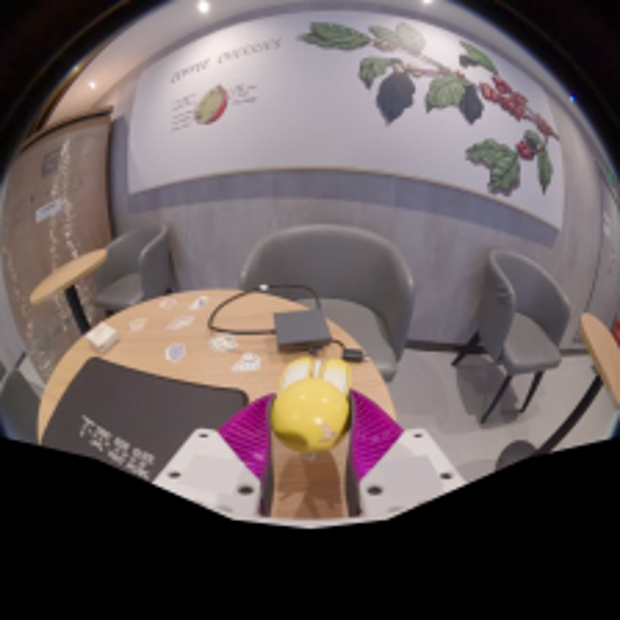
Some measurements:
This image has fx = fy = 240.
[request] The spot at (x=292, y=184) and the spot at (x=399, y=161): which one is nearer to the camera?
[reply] The spot at (x=399, y=161) sits closer.
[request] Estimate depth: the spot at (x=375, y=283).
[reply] About 1020 mm from the camera.
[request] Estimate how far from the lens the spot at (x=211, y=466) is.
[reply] Roughly 71 mm.
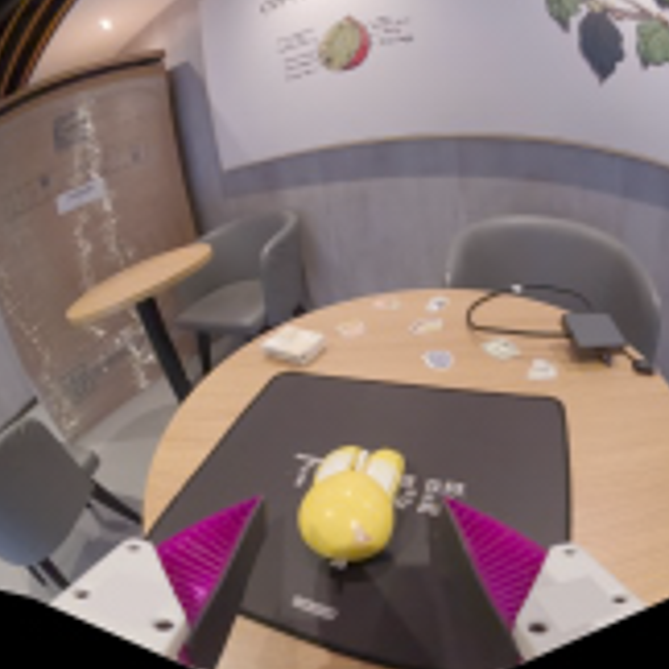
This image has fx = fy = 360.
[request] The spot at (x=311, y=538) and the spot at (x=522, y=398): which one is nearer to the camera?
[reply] The spot at (x=311, y=538) sits closer.
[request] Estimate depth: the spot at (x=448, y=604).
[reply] About 158 mm from the camera.
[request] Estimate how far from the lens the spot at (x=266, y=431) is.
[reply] Roughly 324 mm.
